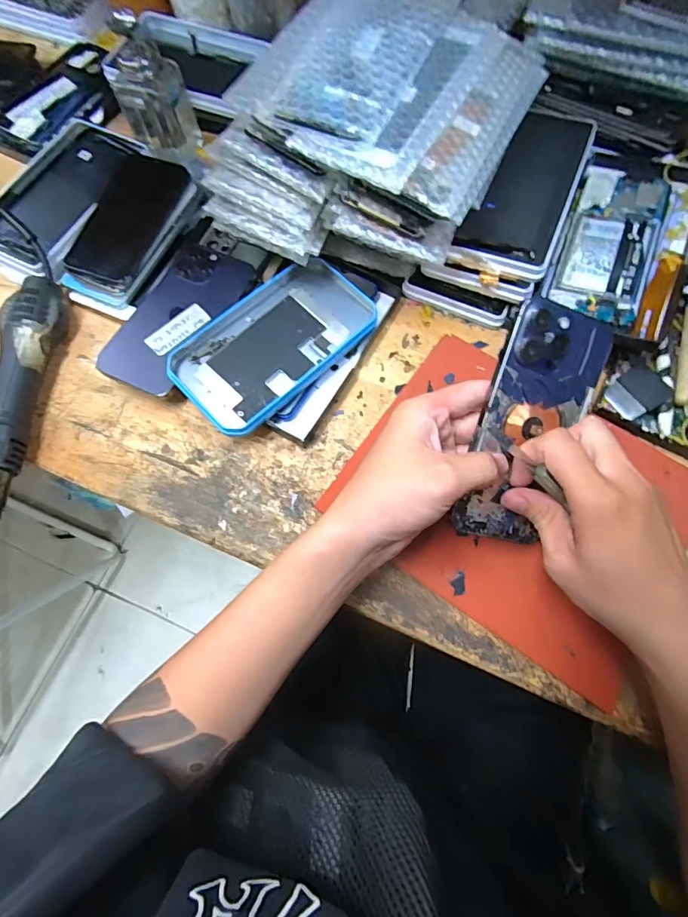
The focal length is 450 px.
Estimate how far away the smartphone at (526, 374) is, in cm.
30.4
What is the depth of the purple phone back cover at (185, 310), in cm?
41.2
